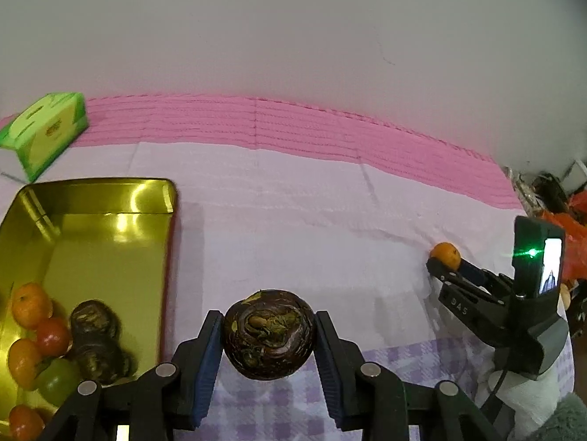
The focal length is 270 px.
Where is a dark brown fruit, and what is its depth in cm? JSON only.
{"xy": [268, 333], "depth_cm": 9.8}
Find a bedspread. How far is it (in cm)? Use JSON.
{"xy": [314, 232], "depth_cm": 27.0}
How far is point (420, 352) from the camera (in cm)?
21.3
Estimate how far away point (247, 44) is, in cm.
32.5
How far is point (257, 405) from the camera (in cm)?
17.3
